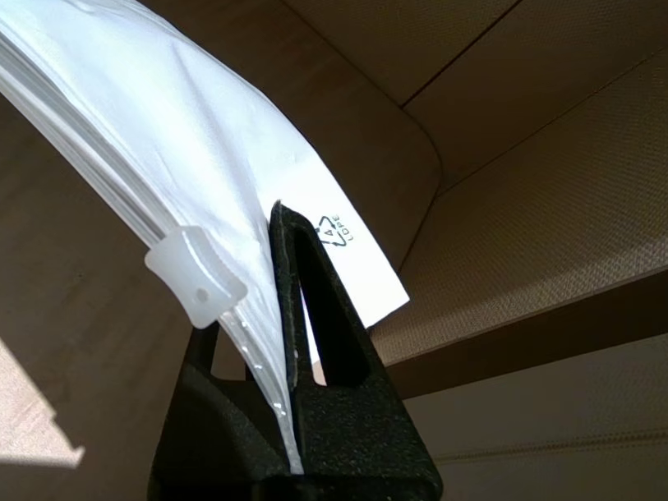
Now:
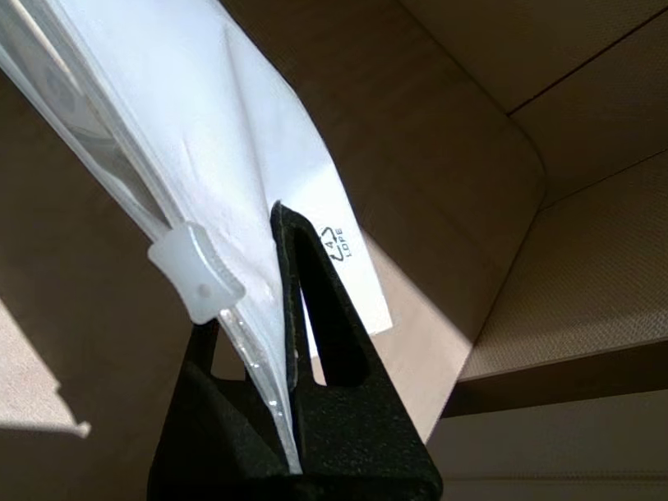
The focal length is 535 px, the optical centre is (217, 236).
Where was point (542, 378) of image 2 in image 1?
[428, 364]
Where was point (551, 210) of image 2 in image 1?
[446, 195]
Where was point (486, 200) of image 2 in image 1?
[382, 191]
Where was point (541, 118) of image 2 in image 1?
[432, 106]
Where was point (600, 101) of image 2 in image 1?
[480, 86]
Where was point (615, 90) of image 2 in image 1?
[492, 74]
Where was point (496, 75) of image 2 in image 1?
[385, 68]
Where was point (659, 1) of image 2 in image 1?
out of view
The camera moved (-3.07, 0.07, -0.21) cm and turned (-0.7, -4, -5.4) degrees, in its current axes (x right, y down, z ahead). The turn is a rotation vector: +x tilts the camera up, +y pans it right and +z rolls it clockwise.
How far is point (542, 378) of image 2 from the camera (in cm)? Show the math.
Same point in image 1: (428, 364)
Lens distortion: small
With the camera's turn undone = (428, 364) rotated by (0.7, 4, 5.4) degrees = (458, 382)
Disparity in x = 458 - 542 = -84 px
Pixels from centre = 458 - 217 = 241 px
Depth = (focal length * move right - pixels from centre * move ahead) / disparity = (535 * (-3.07) - 241 * (-0.21)) / (-84) = (-1642.45 - (-50.61)) / (-84) = -1591.84 / (-84) = 19.0 cm
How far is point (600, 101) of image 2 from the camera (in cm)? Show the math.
Same point in image 1: (480, 86)
Lens distortion: small
With the camera's turn undone = (480, 86) rotated by (0.7, 4, 5.4) degrees = (543, 101)
Disparity in x = 543 - 600 = -57 px
Pixels from centre = 543 - 217 = 326 px
Depth = (focal length * move right - pixels from centre * move ahead) / disparity = (535 * (-3.07) - 326 * (-0.21)) / (-57) = (-1642.45 - (-68.46)) / (-57) = -1573.99 / (-57) = 27.6 cm
